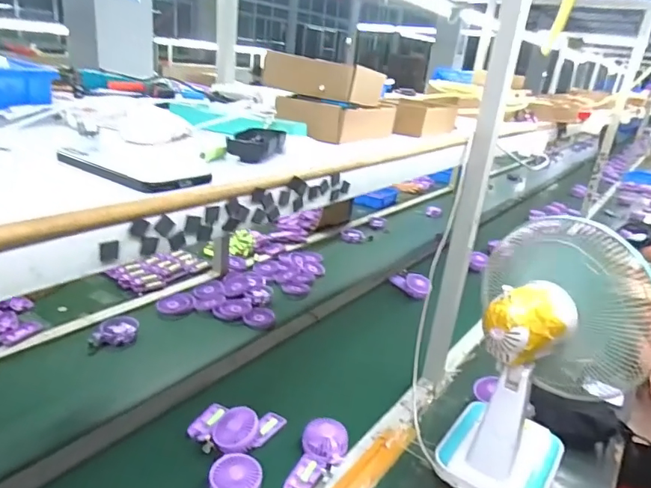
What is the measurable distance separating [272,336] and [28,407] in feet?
1.783

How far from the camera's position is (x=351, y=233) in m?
1.929

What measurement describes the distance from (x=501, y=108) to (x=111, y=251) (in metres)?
0.779

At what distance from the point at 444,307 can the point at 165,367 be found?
69.0 cm

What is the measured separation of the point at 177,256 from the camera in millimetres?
1571

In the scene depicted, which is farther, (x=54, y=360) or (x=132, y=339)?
(x=132, y=339)

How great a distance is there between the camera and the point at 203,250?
1604mm

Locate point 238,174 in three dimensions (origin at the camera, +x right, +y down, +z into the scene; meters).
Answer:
(-0.089, -0.071, 0.487)

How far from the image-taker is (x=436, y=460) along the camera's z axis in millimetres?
888

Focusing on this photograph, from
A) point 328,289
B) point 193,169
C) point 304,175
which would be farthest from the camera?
point 328,289

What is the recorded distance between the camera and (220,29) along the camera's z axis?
126.7cm

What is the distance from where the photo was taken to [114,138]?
1.896ft

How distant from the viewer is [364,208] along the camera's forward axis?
7.271ft

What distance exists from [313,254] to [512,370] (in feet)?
3.266

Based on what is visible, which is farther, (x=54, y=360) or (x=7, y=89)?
(x=54, y=360)

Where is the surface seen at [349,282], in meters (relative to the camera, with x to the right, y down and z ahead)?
(0.081, 0.129, 1.591)

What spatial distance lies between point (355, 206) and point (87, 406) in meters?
1.435

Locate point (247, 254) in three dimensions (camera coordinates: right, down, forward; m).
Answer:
(-0.269, 0.037, 1.641)

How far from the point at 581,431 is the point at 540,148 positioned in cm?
70.6

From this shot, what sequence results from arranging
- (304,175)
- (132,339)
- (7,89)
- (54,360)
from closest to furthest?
(304,175) → (7,89) → (54,360) → (132,339)

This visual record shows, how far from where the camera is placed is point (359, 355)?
48.26 inches

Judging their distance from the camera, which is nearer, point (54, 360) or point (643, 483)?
point (54, 360)

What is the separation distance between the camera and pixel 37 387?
0.989m
